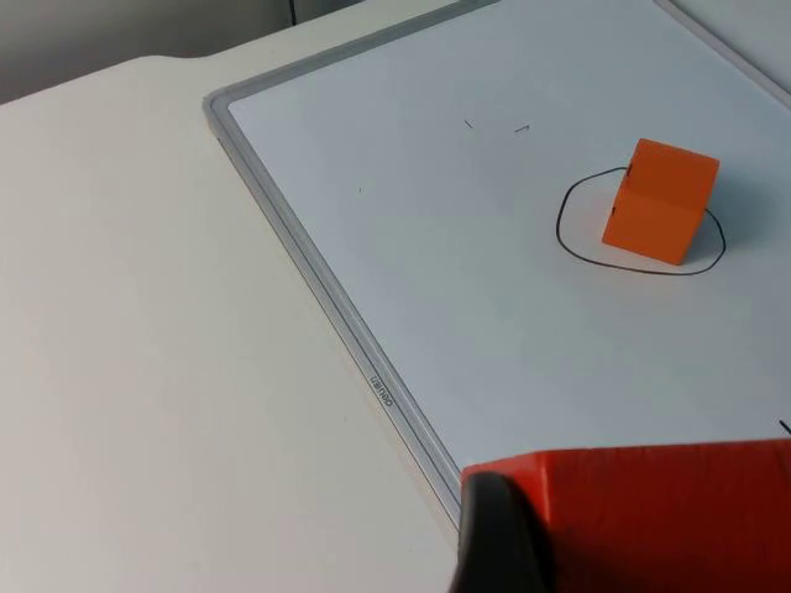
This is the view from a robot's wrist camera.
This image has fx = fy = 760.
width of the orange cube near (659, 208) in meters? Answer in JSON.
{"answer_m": 0.05}
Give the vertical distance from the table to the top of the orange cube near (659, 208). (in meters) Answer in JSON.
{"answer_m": 0.06}
